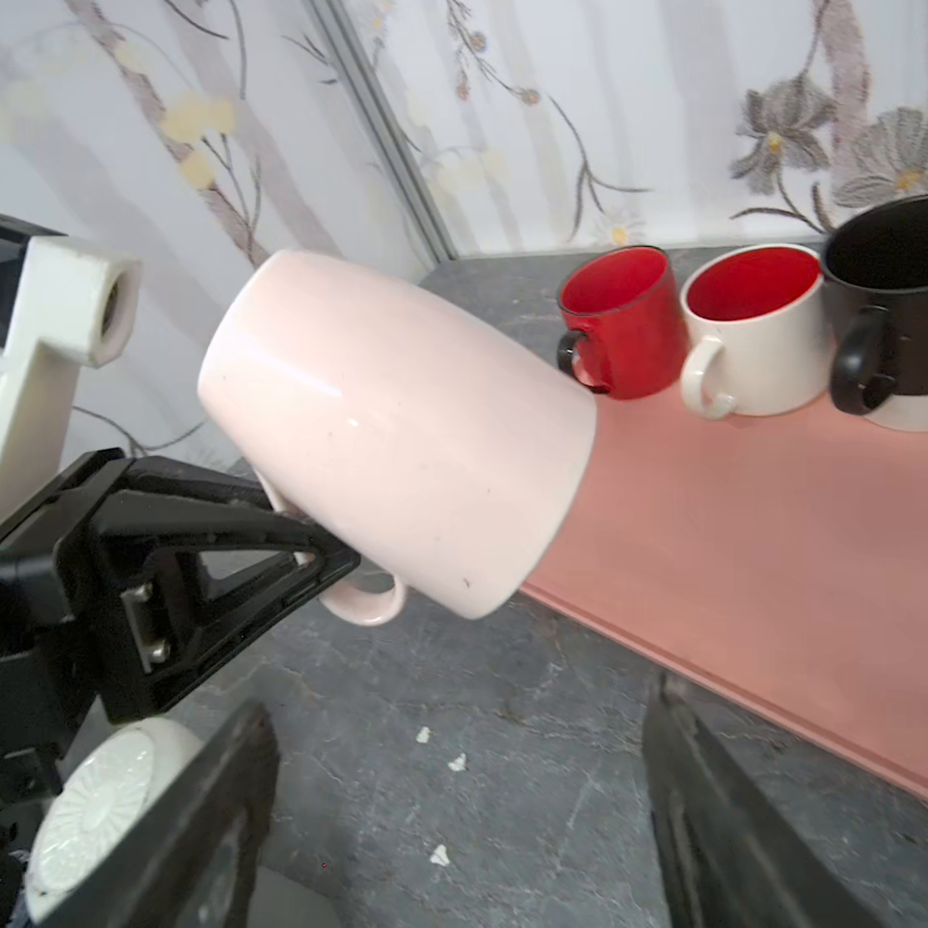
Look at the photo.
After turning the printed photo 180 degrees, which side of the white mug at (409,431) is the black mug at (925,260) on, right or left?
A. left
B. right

A

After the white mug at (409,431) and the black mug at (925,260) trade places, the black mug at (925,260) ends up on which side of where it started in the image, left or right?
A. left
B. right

A

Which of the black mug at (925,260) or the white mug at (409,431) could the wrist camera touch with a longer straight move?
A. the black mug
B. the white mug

A

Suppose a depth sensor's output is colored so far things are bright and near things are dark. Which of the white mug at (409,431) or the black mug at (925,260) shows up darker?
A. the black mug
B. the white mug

B

